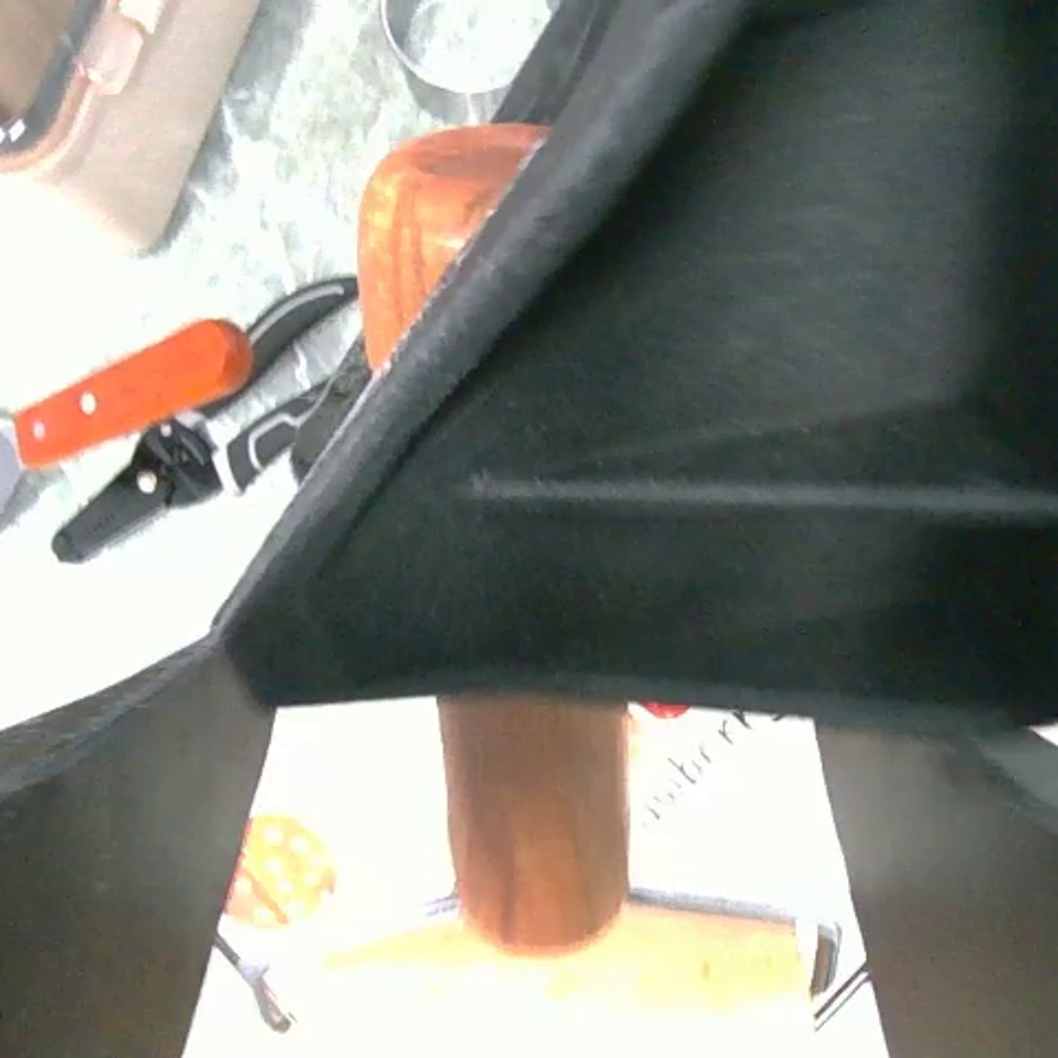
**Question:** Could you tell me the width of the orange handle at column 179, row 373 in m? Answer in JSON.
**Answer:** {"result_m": 0.026}

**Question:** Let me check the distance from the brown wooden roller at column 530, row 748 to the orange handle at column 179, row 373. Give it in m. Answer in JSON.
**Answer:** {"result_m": 0.257}

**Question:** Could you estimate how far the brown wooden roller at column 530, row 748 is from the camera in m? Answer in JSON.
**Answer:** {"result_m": 0.123}

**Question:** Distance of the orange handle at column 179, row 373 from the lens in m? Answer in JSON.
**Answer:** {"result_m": 0.327}

